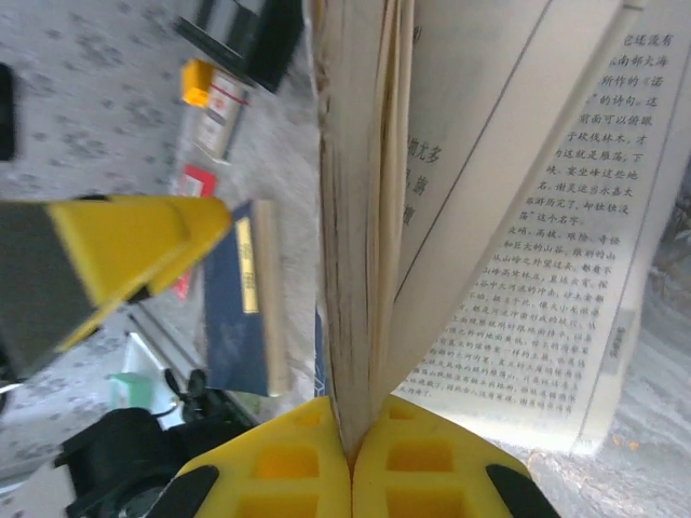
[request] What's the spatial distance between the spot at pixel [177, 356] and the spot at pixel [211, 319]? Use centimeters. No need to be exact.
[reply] 11
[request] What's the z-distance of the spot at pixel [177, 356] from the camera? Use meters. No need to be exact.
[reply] 0.54
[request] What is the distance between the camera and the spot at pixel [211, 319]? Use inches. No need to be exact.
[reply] 19
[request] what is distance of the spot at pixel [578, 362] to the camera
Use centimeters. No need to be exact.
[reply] 23
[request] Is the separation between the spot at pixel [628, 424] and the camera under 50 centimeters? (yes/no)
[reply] yes
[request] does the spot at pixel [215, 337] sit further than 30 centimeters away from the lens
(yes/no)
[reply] yes
